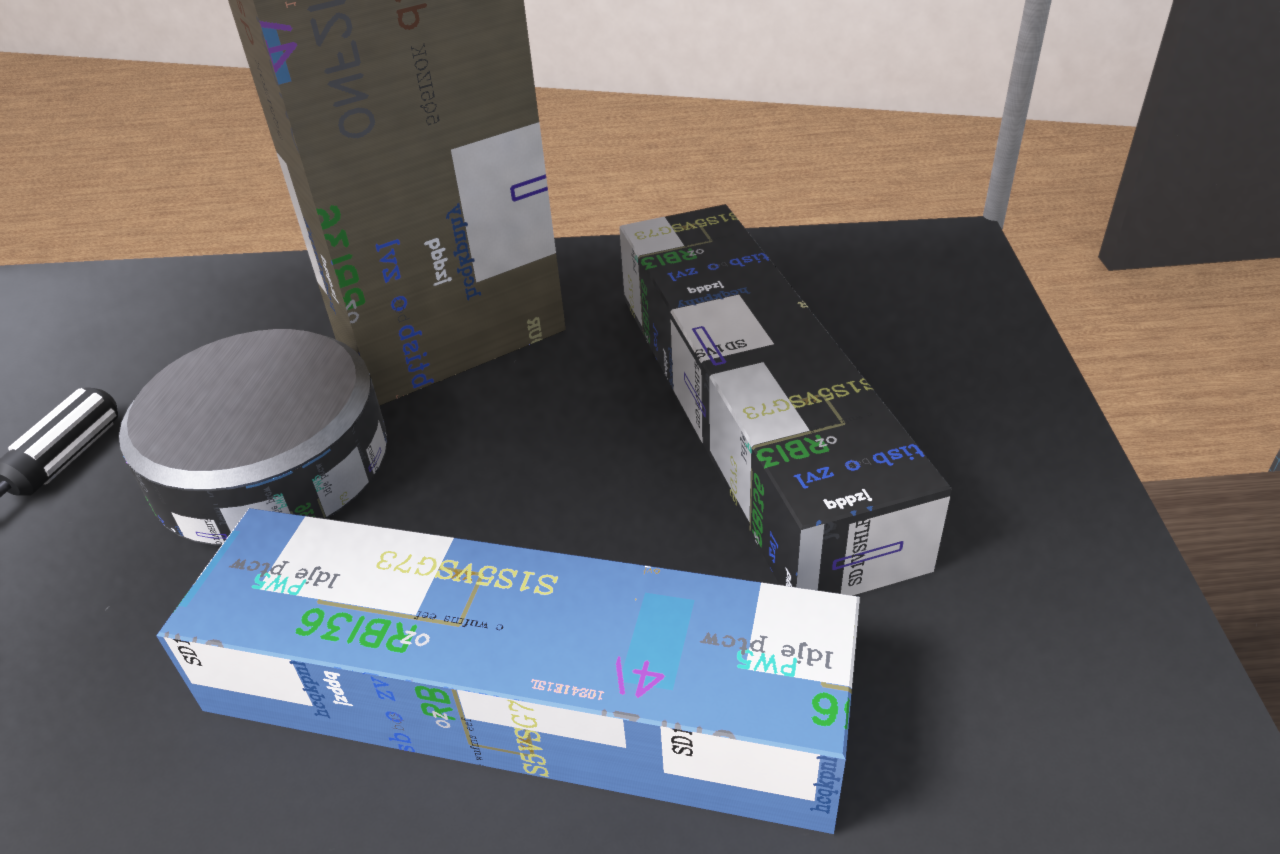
Operator: How much distance separates the camera from the box at pixel (x=529, y=662)? Give it in centimetres.
Robot: 24.9
Operator: How much distance separates the camera from the screwdriver at pixel (x=56, y=441)? Give it in centimetres.
Robot: 36.2
Operator: How much distance separates the camera from the can at pixel (x=254, y=432)? Give it in centimetres.
Robot: 32.7
Operator: How much distance separates the camera from the spot at pixel (x=902, y=719)? Give it in centimetres.
Robot: 27.3
Operator: How much distance separates the camera from the spot at pixel (x=928, y=841)? Give it in centimetres.
Robot: 24.8
Operator: How much distance separates the camera from the spot at pixel (x=91, y=15)? Give it in centimetres.
Robot: 409.8
